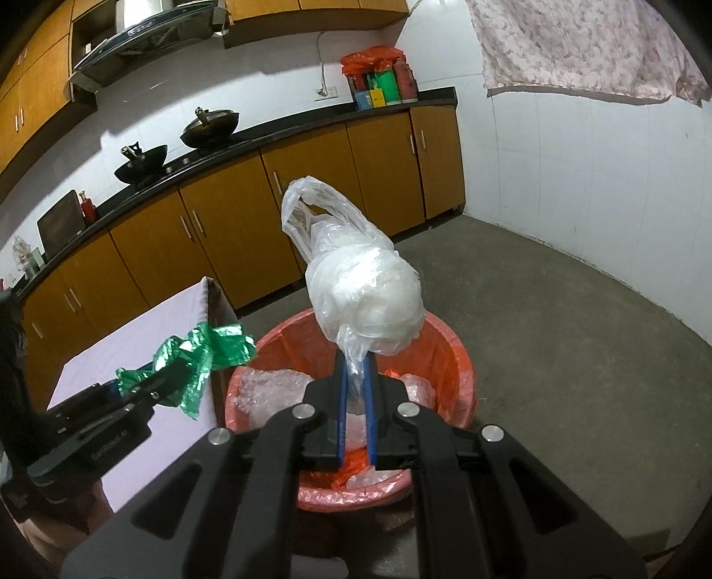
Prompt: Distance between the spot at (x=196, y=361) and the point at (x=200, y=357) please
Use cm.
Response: 0.4

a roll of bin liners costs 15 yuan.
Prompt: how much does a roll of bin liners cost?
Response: a roll of bin liners costs 15 yuan.

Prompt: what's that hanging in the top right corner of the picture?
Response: it's a pale curtain with a floral pattern.

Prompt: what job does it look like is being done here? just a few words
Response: putting plastic bags into a tub

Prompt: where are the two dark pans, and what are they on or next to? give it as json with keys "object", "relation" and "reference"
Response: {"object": "two dark pans", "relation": "on", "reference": "black countertop"}

